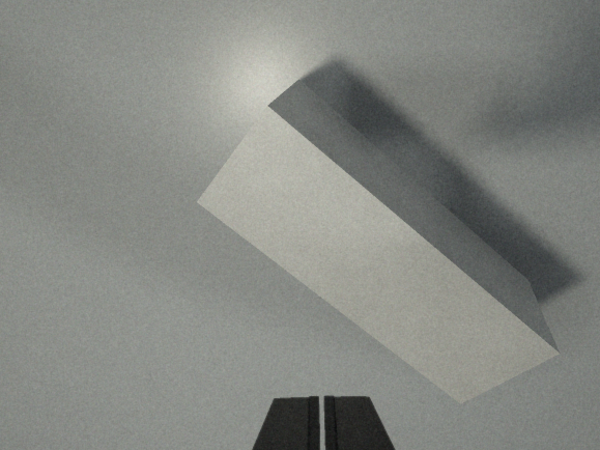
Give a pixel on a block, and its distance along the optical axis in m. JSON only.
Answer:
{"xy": [378, 247], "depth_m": 0.148}

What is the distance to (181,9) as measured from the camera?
0.548 feet

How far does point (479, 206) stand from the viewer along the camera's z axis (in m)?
0.180

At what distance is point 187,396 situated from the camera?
299mm

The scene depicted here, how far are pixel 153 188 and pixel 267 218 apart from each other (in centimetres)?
9.1

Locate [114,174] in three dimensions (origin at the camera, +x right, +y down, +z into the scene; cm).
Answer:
(-9.7, -2.6, 21.5)

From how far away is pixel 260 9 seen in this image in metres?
0.160

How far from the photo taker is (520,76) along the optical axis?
0.497ft

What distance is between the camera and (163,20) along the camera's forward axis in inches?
6.72

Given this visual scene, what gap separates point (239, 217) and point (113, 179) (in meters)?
0.100

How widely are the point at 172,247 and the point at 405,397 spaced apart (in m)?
0.167

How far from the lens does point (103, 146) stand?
208 mm

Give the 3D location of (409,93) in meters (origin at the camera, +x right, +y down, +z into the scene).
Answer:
(0.045, -0.053, 0.163)

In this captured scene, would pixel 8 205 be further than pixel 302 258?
Yes

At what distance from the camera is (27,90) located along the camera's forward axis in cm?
20.2

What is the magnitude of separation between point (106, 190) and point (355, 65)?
0.481ft

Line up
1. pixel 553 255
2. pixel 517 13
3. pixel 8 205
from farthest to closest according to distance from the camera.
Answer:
pixel 8 205, pixel 553 255, pixel 517 13

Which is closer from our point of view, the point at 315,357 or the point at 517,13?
the point at 517,13
